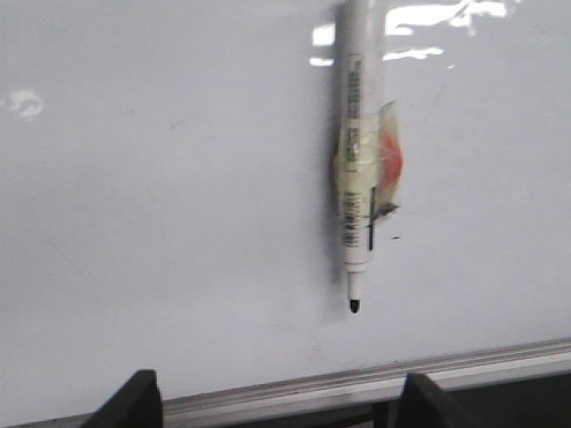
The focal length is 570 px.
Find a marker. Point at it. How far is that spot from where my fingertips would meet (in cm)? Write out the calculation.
Where the fingertips would meet: pixel (277, 412), depth ≈ 11.6 cm
Marker: pixel (360, 160), depth ≈ 22.5 cm
Ahead = object depth - fingertip depth = 22.5 - 11.6 = 10.9 cm
Right of the fingertips ≈ 3.2 cm
Down from the fingertips ≈ -6.8 cm
Straight-line distance = sqrt(ahead^2 + right^2 + down^2) = sqrt(10.9^2 + 3.2^2 + (-6.8)^2) = 13.2 cm
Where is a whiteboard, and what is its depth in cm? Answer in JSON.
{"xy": [124, 215], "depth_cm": 25.4}
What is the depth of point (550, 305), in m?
0.281
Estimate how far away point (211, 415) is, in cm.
29.2
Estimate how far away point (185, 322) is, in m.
0.275
